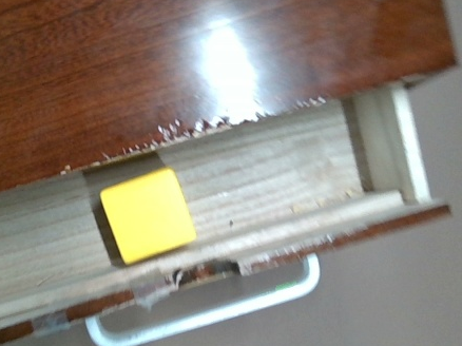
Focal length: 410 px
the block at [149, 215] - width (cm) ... 5.0
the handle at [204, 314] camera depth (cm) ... 28.3
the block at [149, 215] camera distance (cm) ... 25.8
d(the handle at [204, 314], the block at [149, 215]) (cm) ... 8.0
